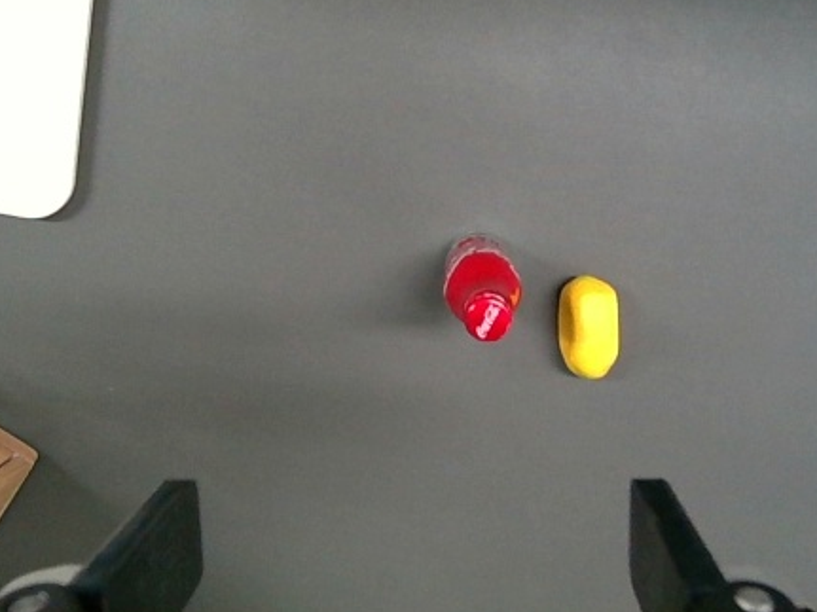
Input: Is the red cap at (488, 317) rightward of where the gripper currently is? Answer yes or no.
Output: yes
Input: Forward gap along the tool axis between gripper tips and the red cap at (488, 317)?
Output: 26.1 centimeters
